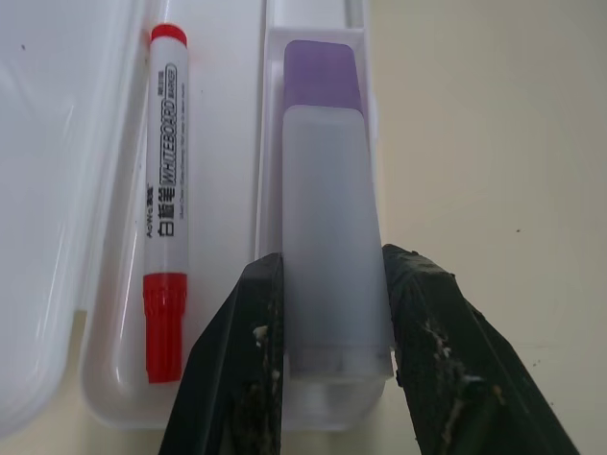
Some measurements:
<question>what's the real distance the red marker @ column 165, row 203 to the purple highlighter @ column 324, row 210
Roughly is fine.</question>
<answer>About 58mm apart.</answer>
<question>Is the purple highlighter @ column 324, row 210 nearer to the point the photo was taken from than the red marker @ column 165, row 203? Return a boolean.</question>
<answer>True</answer>
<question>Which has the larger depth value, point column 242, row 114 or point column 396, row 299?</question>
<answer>Point column 242, row 114 sits farther back.</answer>
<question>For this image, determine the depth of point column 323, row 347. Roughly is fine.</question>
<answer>80mm from the camera.</answer>
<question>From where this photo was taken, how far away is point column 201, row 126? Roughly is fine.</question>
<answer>142mm from the camera.</answer>
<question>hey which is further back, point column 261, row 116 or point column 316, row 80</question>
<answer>Point column 261, row 116 is further away.</answer>
